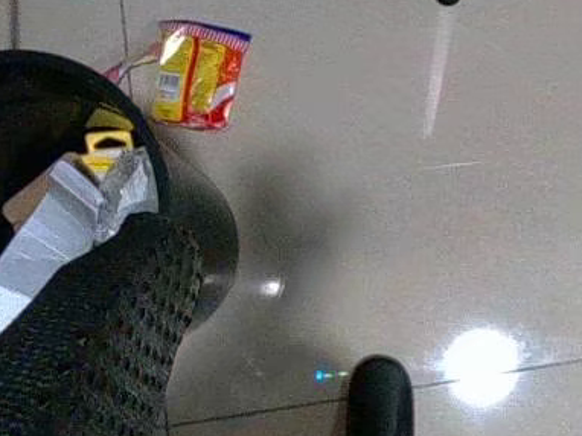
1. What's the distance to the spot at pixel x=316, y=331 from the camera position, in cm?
The camera is 65.1cm from the spot at pixel x=316, y=331.
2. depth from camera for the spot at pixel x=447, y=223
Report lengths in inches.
The depth is 25.3in.
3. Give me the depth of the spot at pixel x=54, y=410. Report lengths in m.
Somewhere near 0.065m.
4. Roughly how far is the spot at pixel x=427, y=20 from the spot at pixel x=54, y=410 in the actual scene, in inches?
That's roughly 26.4in.
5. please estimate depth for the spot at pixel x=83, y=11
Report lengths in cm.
It's 72.6cm away.
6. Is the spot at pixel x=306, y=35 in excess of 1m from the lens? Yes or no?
no
